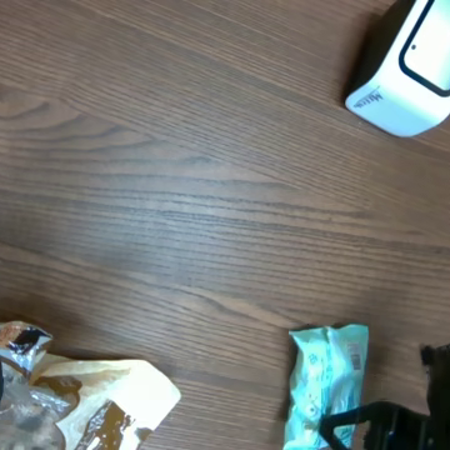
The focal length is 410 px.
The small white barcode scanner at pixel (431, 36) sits 392 mm from the gripper's fingertips.
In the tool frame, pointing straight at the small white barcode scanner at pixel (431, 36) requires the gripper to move up.
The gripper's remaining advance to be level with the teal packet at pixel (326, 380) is 218 mm.
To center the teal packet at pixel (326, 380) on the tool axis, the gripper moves 113 mm right and 237 mm down.
